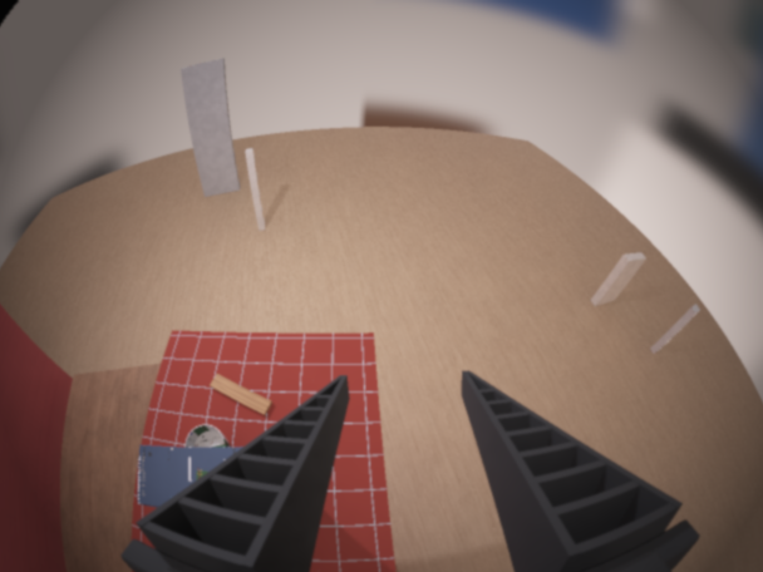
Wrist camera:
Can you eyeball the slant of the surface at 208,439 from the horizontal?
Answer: Approximately 1°
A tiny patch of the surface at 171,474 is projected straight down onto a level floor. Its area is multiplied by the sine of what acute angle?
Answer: Approximately 90°
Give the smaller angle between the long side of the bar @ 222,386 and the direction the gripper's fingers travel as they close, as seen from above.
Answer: Approximately 18°
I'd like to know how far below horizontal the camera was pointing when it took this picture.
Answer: Approximately 46°
